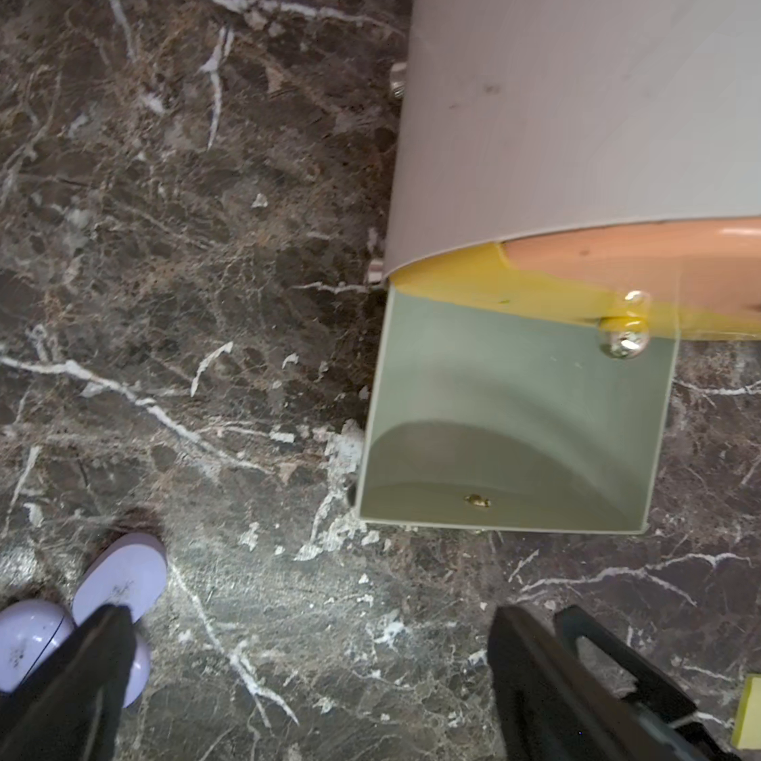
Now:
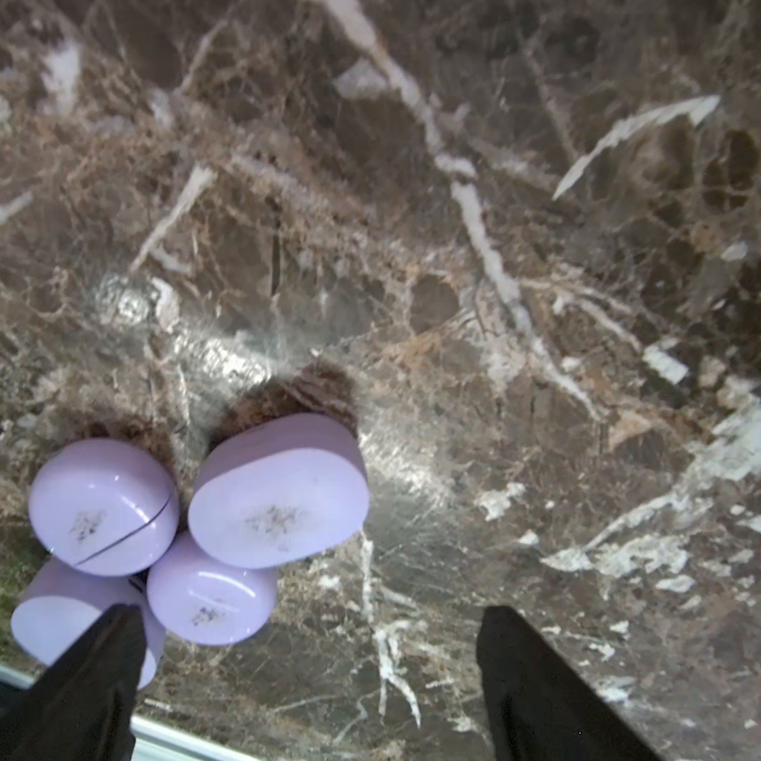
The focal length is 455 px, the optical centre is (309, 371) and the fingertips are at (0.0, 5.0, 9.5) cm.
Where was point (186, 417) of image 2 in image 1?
[61, 569]
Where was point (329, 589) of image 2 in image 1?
[187, 641]
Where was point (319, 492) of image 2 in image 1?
[138, 568]
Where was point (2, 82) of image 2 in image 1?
out of view
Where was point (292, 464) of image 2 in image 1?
[117, 559]
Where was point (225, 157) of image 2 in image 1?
[44, 438]
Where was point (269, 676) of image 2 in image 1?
[179, 736]
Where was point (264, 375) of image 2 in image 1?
[96, 527]
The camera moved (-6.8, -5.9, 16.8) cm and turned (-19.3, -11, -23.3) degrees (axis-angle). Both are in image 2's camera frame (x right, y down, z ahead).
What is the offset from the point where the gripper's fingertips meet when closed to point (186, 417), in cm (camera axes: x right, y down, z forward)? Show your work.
Same point in image 1: (61, 569)
Lens distortion: small, but non-square pixels can throw off triangulation
Estimated depth ~ 15.6 cm
Right of the camera ~ -4.2 cm
Down from the camera ~ 1.4 cm
Offset = (right, down, depth) - fingertips = (-4.2, 1.4, 15.6) - (0.0, 5.0, 9.5) = (-4.2, -3.6, 6.1) cm
Would the fingertips close on that exact spot? no
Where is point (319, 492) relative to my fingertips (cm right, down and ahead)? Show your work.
Same point in image 1: (138, 568)
Lens distortion: small, but non-square pixels can throw off triangulation
Estimated depth ~ 13.6 cm
Right of the camera ~ 0.3 cm
Down from the camera ~ 3.4 cm
Offset = (right, down, depth) - fingertips = (0.3, 3.4, 13.6) - (0.0, 5.0, 9.5) = (0.3, -1.6, 4.1) cm
Would the fingertips close on that exact spot? no
